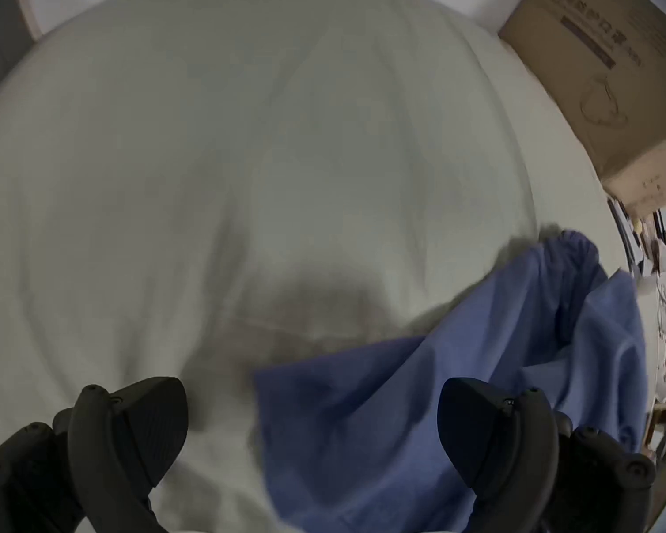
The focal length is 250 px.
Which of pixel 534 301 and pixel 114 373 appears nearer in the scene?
pixel 114 373

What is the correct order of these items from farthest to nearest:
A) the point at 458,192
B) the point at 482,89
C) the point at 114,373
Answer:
the point at 482,89, the point at 458,192, the point at 114,373

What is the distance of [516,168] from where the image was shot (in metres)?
0.173

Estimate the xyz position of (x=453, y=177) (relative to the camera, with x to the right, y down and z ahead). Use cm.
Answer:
(7.9, -5.7, 14.6)

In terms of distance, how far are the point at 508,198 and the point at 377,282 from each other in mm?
133

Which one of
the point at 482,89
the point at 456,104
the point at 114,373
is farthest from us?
the point at 482,89

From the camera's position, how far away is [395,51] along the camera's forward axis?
0.189 meters

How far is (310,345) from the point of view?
101mm

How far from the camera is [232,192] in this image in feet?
0.366

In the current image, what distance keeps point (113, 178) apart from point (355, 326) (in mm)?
153

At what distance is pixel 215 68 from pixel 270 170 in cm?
11.6

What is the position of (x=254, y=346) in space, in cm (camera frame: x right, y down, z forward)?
(-3.2, 3.3, 9.5)

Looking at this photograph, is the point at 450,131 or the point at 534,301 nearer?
the point at 534,301

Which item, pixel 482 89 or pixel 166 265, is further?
pixel 482 89

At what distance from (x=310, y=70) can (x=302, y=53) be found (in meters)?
0.032

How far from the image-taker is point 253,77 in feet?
0.454

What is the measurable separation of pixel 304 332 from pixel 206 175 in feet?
0.299

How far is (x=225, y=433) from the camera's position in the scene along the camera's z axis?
0.085m

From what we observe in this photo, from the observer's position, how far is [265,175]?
118 millimetres

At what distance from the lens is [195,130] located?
0.384ft

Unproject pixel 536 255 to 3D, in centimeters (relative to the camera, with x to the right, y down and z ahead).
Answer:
(14.1, -0.7, 13.7)

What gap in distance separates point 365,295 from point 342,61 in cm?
19.0

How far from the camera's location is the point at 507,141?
0.602 feet
